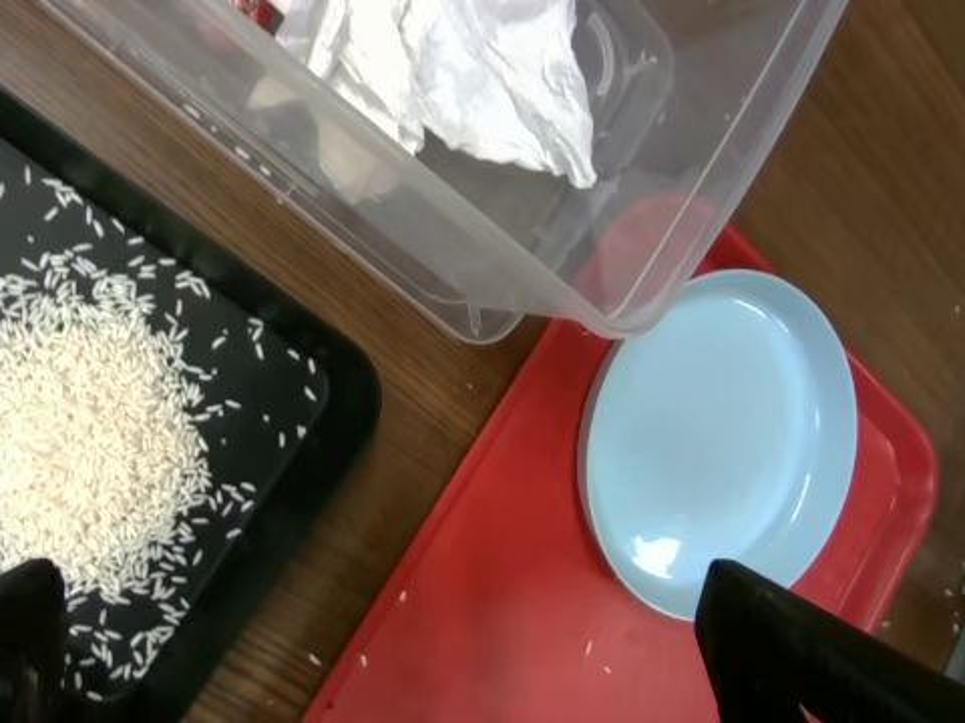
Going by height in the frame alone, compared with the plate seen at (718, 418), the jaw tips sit lower.
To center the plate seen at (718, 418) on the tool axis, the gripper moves 182 millimeters to the right and 112 millimeters down.
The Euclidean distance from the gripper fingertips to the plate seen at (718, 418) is 319 millimeters.
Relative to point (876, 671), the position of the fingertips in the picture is higher.
